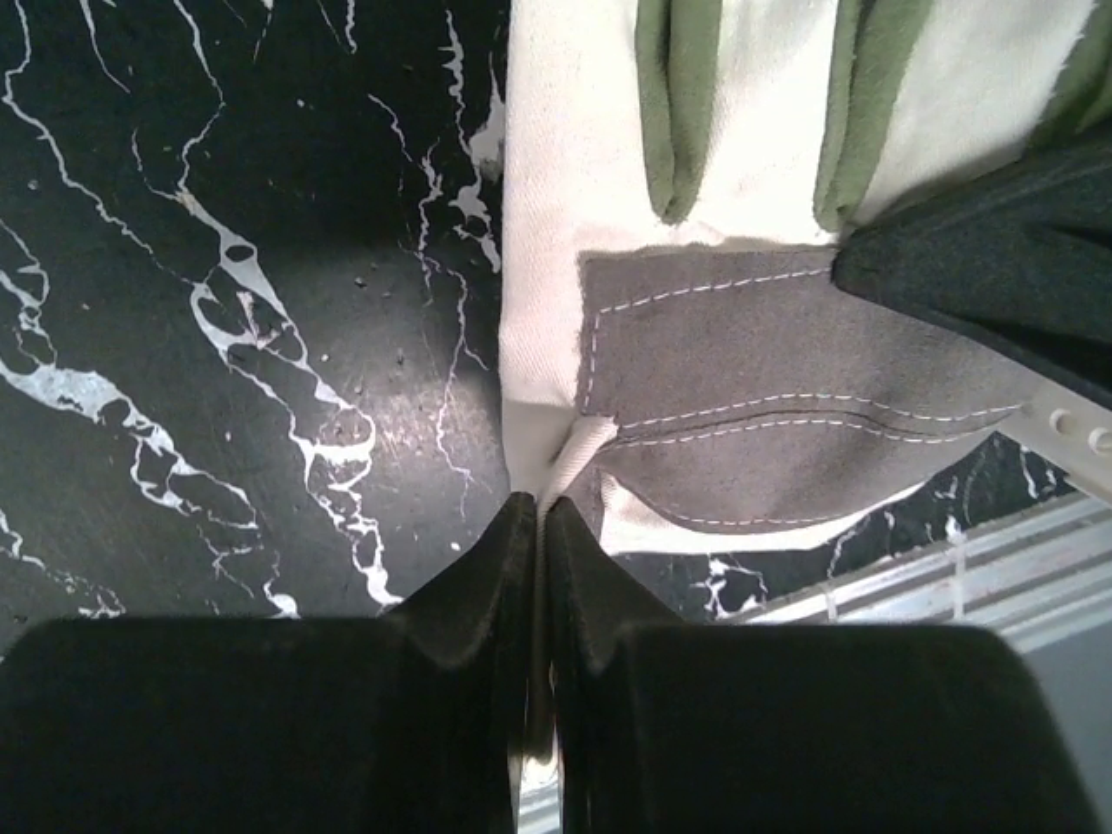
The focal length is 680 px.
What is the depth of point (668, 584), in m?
0.280
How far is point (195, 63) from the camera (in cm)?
16.9
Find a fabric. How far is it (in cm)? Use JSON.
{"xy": [678, 30], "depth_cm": 12.2}
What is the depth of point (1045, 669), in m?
0.368
